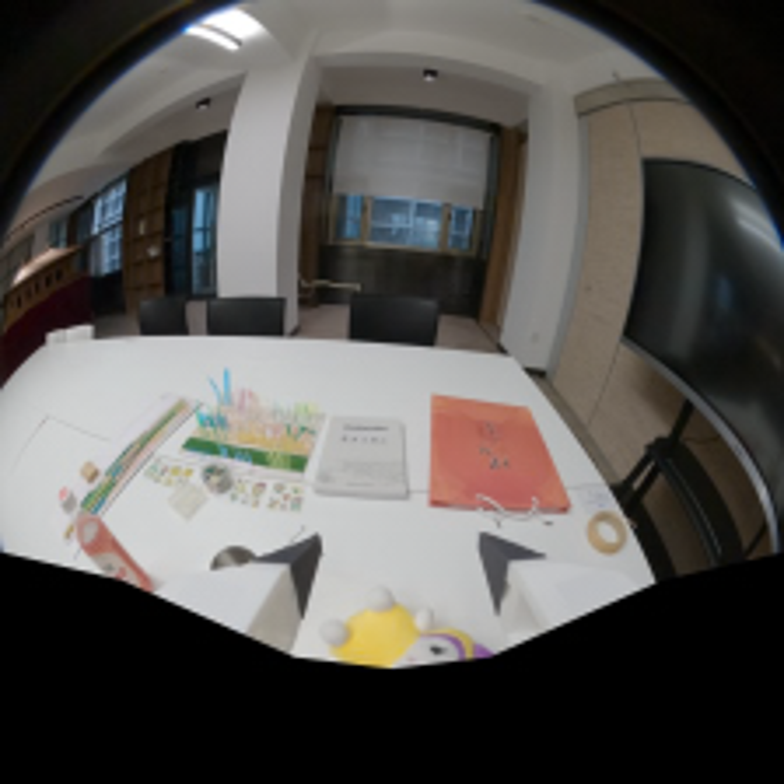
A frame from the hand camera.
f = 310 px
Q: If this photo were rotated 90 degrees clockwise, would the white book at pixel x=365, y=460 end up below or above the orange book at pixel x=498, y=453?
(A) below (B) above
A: (B)
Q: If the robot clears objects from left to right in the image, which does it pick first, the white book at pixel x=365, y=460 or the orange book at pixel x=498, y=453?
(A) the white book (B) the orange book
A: (A)
